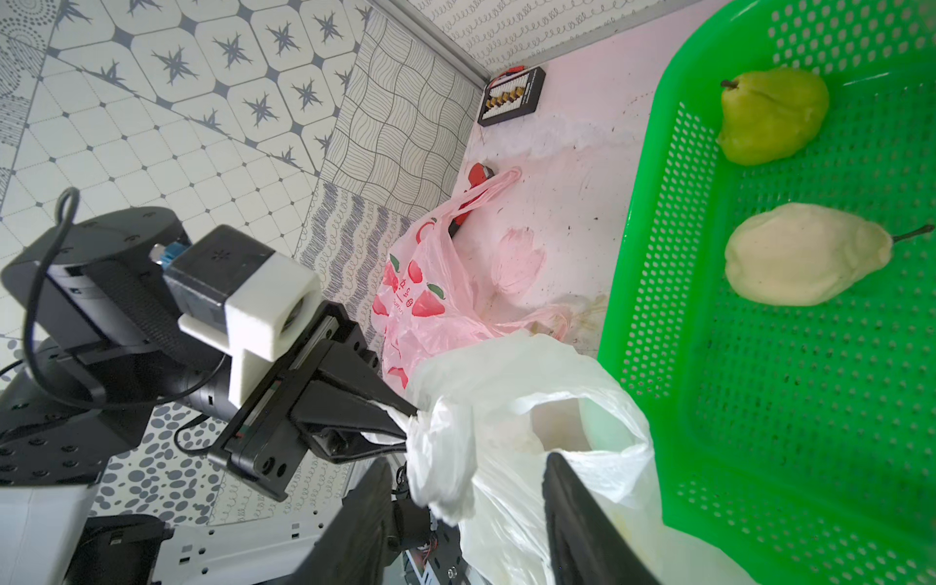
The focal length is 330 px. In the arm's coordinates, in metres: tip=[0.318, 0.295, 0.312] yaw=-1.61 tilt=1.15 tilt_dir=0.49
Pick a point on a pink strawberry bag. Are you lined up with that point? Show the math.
Pink strawberry bag: pixel (430, 294)
Going straight down, the gripper lands at: (733, 463)
Gap right in the picture ≈ -0.298 m
Gap up in the picture ≈ 0.209 m
Picture right, in the arm's axes = (cos(yaw), sin(yaw)) = (cos(-1.61), sin(-1.61)) = (-0.039, -0.999)
Picture up, in the arm's axes = (-sin(yaw), cos(yaw)) = (0.999, -0.039)
Move = gap right × picture right + gap up × picture up = -0.298 × (-0.039, -0.999) + 0.209 × (0.999, -0.039) = (0.220, 0.290) m
New position = tip + move = (0.318, 0.295) + (0.220, 0.290) = (0.538, 0.585) m
Distance to move = √(0.220² + 0.290²) = 0.364 m
Lined up (within 0.02 m)? 0.364 ≥ 0.02, so no
